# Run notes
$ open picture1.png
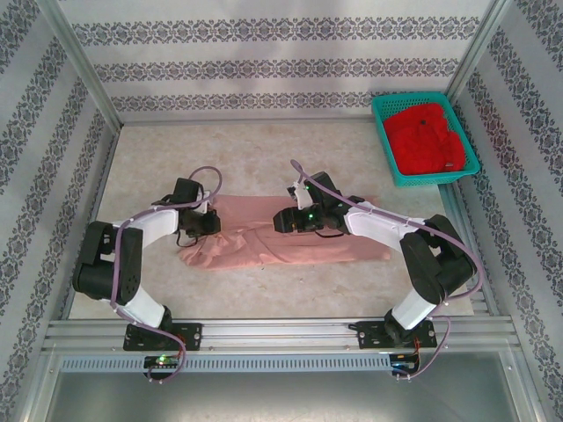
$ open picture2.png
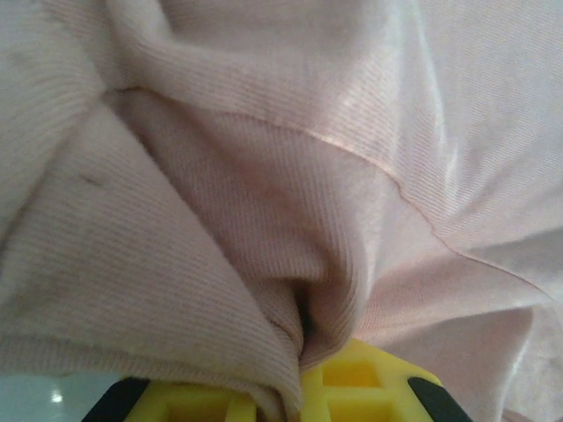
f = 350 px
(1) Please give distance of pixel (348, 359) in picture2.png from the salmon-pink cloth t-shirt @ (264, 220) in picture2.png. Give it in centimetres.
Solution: 3.4
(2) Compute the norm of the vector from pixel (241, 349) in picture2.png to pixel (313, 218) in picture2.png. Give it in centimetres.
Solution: 2.6
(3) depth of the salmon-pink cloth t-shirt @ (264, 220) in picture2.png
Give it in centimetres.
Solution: 6.6
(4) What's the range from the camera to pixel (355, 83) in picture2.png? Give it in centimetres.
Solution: 6.3
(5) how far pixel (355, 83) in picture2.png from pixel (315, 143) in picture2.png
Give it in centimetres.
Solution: 1.4
